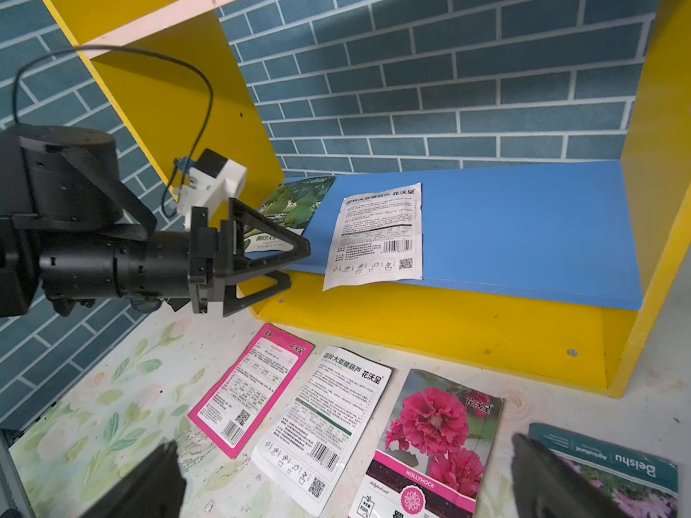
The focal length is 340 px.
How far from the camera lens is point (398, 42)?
0.53m

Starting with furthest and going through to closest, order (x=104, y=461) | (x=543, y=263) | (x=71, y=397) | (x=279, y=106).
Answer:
1. (x=279, y=106)
2. (x=71, y=397)
3. (x=104, y=461)
4. (x=543, y=263)

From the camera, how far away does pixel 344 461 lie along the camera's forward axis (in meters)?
0.39

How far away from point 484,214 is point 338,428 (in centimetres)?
30.0

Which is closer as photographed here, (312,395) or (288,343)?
(312,395)

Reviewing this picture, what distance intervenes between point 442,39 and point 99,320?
0.81 metres

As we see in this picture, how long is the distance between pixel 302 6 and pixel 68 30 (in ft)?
1.24

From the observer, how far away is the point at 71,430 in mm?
536

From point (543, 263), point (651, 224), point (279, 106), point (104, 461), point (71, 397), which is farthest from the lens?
point (279, 106)

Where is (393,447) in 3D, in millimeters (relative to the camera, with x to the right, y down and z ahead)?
(55, 200, 383)

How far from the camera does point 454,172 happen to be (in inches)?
18.66

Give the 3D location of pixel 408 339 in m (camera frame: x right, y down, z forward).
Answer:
(0.087, 0.105, 0.471)

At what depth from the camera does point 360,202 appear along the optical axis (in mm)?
483

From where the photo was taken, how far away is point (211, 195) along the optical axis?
0.991 feet

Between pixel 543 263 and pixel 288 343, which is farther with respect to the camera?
pixel 288 343

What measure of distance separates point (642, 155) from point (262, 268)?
358 mm

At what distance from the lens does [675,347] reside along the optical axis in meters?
0.38

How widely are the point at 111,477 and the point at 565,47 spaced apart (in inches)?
31.63

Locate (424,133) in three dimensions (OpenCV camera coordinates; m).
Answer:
(0.142, -0.211, 0.615)

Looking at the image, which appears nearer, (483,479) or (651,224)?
(651,224)

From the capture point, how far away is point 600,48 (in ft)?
1.37

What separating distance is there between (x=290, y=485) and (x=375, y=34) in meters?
0.61

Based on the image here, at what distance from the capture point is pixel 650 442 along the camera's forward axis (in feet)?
1.07
